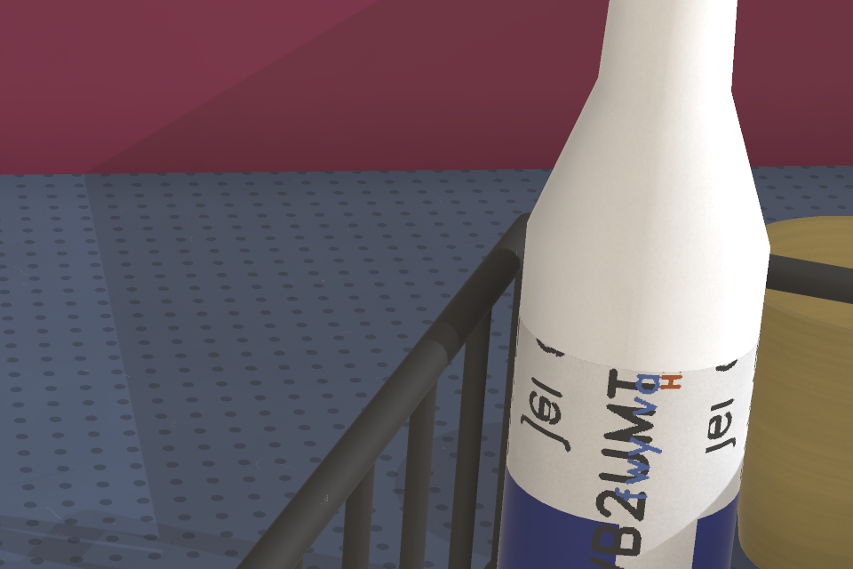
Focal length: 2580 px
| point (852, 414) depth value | 72 cm |
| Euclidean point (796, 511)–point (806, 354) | 5 cm |
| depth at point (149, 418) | 83 cm |
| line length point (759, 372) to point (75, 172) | 38 cm |
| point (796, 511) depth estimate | 75 cm |
